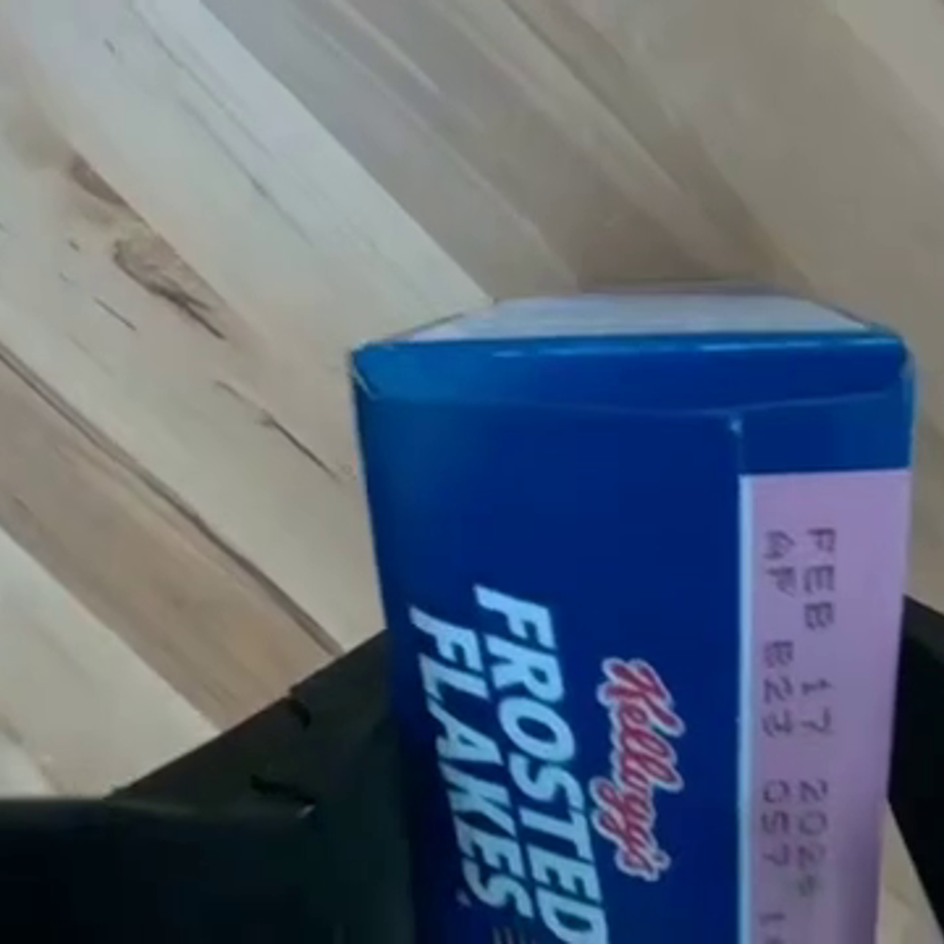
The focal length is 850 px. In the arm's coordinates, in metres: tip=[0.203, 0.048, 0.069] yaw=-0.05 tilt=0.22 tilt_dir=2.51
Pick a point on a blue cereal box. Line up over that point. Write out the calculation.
Blue cereal box: pixel (638, 447)
Where the gripper would land: (675, 617)
Offset right in the picture ≈ 0.000 m
Offset up in the picture ≈ 0.030 m
Picture right, in the arm's axes = (cos(yaw), sin(yaw)) = (cos(-0.05), sin(-0.05)) = (0.999, -0.050)
Picture up, in the arm's axes = (-sin(yaw), cos(yaw)) = (0.050, 0.999)
Move = offset right · picture right + offset up · picture up = 0.000 · (0.999, -0.050) + 0.030 · (0.050, 0.999) = (0.002, 0.030) m
Target = tip + move = (0.203, 0.048) + (0.002, 0.030) = (0.205, 0.078) m
Distance to move = √(0.002² + 0.030²) = 0.030 m
Lined up already (within 0.02 m)? 0.030 ≥ 0.02, so no
